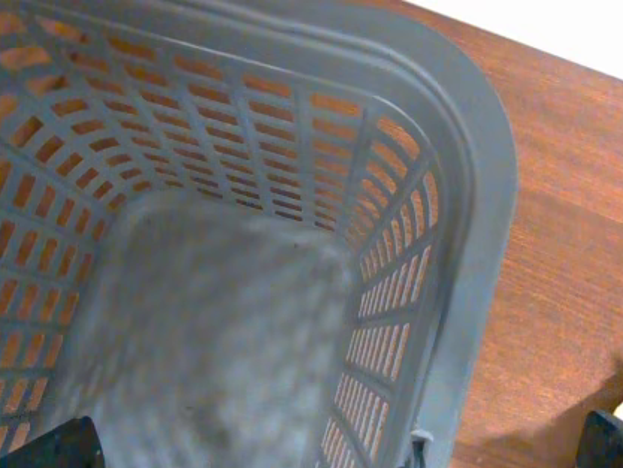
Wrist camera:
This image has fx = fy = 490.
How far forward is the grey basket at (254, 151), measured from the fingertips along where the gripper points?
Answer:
Roughly 24 centimetres.
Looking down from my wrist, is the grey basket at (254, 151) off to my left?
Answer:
yes
